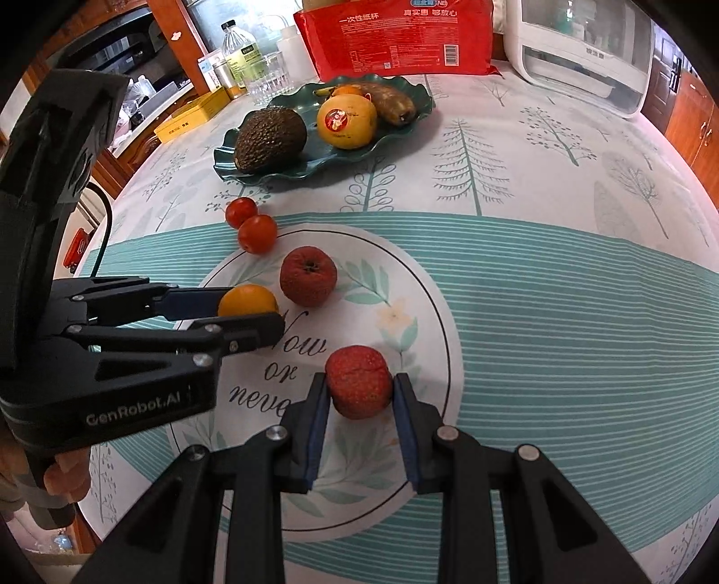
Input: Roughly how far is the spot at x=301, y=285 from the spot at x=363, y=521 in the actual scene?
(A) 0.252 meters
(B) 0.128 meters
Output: B
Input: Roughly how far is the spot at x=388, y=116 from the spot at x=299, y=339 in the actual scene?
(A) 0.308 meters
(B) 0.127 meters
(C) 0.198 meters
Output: C
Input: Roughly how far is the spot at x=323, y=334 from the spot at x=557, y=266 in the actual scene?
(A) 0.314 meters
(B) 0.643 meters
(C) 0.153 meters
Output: C
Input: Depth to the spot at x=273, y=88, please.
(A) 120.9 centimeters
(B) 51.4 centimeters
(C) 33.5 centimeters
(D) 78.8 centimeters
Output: C
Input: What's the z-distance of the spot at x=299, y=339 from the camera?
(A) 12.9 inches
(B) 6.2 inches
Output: B
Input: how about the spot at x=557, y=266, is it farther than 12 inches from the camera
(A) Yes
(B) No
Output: B
